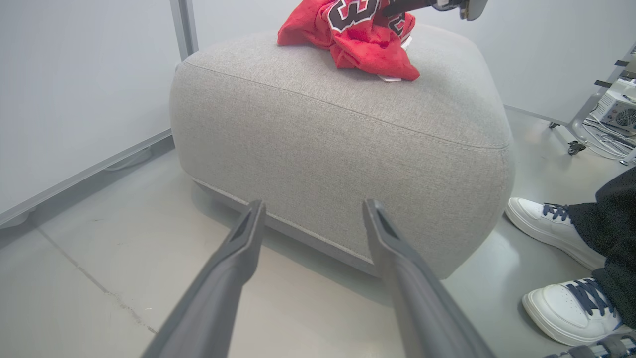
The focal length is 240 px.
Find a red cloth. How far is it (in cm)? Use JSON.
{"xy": [343, 25], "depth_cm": 30.0}
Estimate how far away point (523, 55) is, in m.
1.062
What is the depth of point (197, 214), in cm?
55.6
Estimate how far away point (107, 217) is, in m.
0.519
